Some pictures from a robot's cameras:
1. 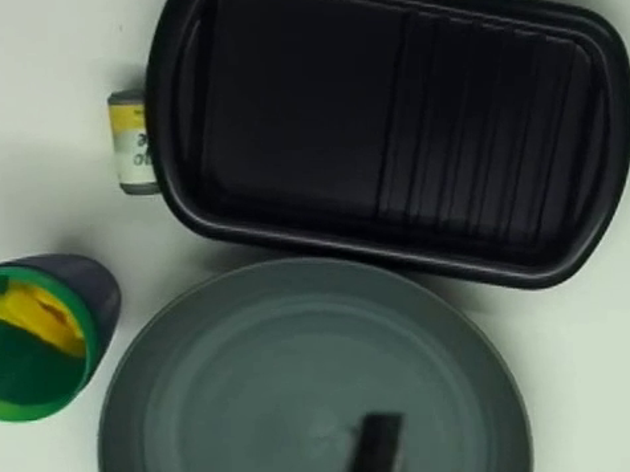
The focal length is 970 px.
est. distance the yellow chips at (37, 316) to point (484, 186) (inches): 10
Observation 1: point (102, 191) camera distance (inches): 23
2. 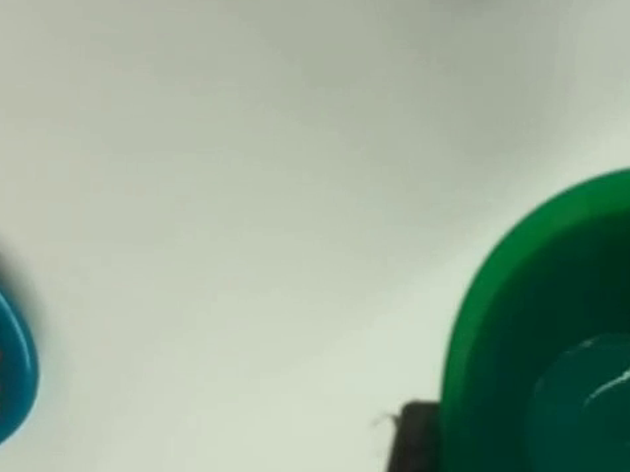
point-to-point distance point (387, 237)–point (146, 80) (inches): 3
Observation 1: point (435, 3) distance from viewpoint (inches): 21
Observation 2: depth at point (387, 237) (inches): 12
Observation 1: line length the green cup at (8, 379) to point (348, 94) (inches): 9
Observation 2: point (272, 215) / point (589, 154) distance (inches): 4
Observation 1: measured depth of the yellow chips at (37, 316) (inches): 21
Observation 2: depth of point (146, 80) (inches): 11
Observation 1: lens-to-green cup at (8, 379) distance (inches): 21
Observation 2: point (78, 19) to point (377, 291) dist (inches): 5
